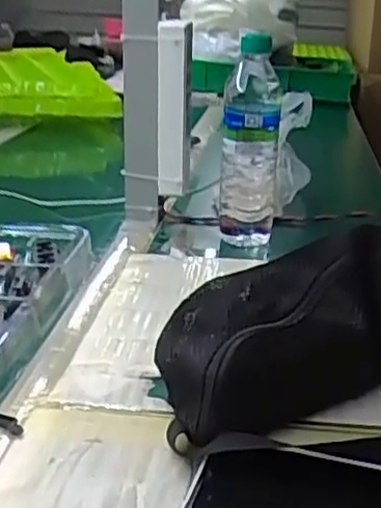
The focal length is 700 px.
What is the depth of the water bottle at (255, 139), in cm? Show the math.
Opposite edges: (256, 31), (246, 247)
True size ~ 23.6 cm
Apparent size = sqrt((256 - 246)**2 + (247 - 31)**2) = 216 px
Depth = focal length * true size / apparent size = 700 * 23.6 / 216 = 76.5 cm
